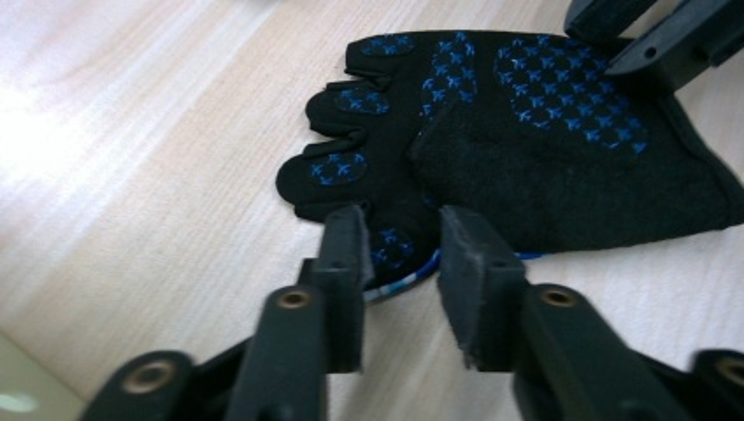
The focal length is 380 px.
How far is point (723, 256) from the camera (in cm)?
10.9
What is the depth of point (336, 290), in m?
0.070
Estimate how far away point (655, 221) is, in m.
0.093
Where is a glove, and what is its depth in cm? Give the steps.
Location: (481, 121)
Opposite edges: (277, 186), (678, 107)
Size in pixels = √((678 − 277)² + (186 − 107)²) = 409 px
Real size ≈ 12.3 cm
Distance = focal length × real size ÷ size in pixels = 380 × 12.3 ÷ 409 = 11.4 cm
